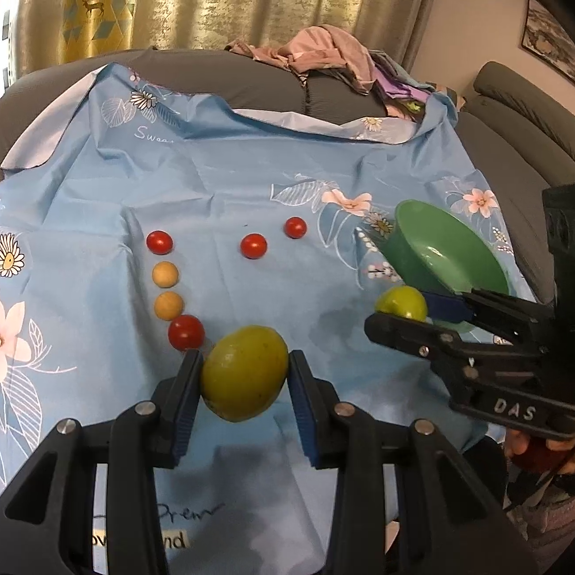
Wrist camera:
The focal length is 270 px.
[request] Between the yellow-green fruit near column 245, row 373 and the grey sofa near column 265, row 84, what's the distance in inches? No need to be exact. Answer in a sentence.
[reply] The grey sofa near column 265, row 84 lies at a distance from the yellow-green fruit near column 245, row 373 of about 26 inches.
[request] How about the yellow-green fruit near column 245, row 373, does it exceed 2.1 inches across? (yes/no)
[reply] No
[request] Which object, the grey sofa near column 265, row 84 or the yellow-green fruit near column 245, row 373, has more distance to the camera? Answer in a sentence.
[reply] Out of the grey sofa near column 265, row 84 and the yellow-green fruit near column 245, row 373, the one further from the camera is the grey sofa.
